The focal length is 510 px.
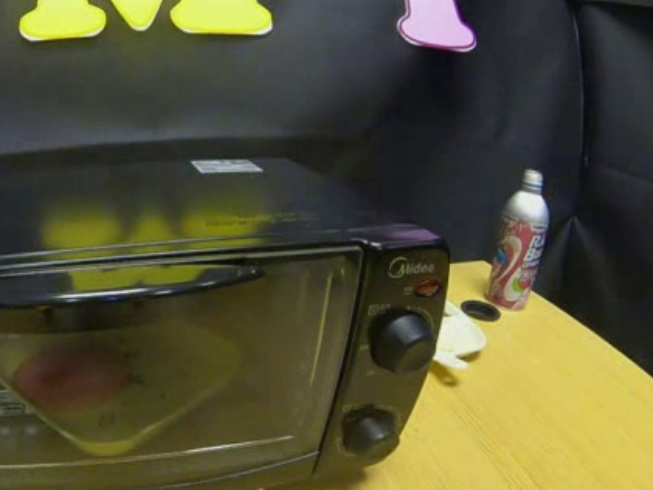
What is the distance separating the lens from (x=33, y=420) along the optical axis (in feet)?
0.610

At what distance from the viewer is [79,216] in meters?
0.223

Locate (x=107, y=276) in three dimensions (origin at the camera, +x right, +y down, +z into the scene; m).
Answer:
(-0.082, 0.013, 0.173)

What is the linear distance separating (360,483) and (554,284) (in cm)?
84.8

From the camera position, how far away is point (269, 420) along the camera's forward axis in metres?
0.245

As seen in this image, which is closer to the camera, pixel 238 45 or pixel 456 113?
pixel 238 45

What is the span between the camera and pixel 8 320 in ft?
0.525

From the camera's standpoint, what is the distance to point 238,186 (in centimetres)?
29.9

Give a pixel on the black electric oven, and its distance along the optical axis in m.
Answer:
(103, 352), 0.189 m

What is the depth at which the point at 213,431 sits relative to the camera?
0.766 ft

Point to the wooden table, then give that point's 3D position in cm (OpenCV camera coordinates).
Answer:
(537,461), at (19.0, 17.9, 34.5)

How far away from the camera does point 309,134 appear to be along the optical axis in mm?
684

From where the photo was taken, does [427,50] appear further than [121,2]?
Yes

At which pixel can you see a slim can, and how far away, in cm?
(514, 241), 57.0 cm

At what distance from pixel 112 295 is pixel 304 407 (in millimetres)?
132

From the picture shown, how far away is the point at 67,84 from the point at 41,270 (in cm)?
46.1

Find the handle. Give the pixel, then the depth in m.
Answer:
(87, 286), 0.167 m

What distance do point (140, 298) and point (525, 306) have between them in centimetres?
55.5

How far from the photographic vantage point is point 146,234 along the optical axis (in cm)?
20.4

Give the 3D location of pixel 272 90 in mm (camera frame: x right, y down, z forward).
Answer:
(-59, -236, 645)
